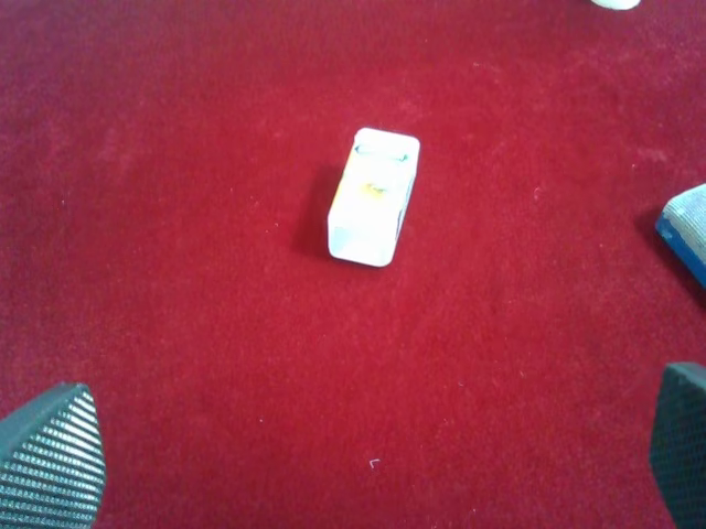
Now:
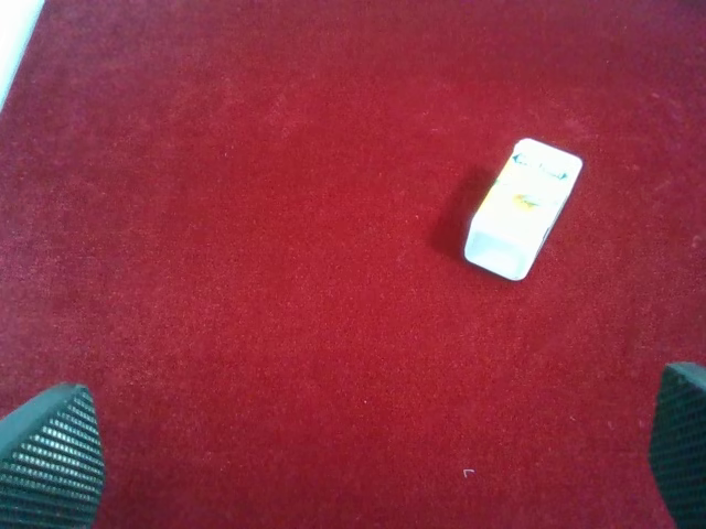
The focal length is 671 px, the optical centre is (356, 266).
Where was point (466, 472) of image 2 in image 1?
[372, 463]
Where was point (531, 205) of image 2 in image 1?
[380, 191]
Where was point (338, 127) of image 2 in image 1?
[178, 151]
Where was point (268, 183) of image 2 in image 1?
[116, 222]
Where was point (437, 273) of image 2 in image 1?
[307, 276]
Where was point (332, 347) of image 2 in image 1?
[217, 375]
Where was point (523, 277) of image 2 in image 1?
[389, 261]
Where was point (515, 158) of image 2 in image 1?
[357, 149]
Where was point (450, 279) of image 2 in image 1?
[321, 279]
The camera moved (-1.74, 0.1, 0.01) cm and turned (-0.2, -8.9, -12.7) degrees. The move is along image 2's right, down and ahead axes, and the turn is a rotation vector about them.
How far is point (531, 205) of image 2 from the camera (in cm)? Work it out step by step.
Same point in image 1: (380, 191)
Lens distortion: small
With the camera's turn undone = (380, 191) rotated by (0.2, 8.9, 12.7) degrees = (502, 206)
Shift in x = 502 - 531 = -29 px
Pixels from centre = 502 - 356 = 146 px
Depth = (focal length · move right - pixels from centre · move ahead) / shift = (671 · (-1.74) - 146 · 0.01) / (-29) = (-1167.54 - 1.46) / (-29) = -1169 / (-29) = 40.3 cm
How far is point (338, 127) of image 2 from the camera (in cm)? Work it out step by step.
Same point in image 1: (178, 151)
Lens distortion: small
With the camera's turn undone = (178, 151) rotated by (0.2, 8.9, 12.7) degrees = (314, 127)
Shift in x = 314 - 338 = -24 px
Pixels from centre = 314 - 356 = -42 px
Depth = (focal length · move right - pixels from centre · move ahead) / shift = (671 · (-1.74) - (-42) · 0.01) / (-24) = (-1167.54 - (-0.42)) / (-24) = -1167.12 / (-24) = 48.6 cm
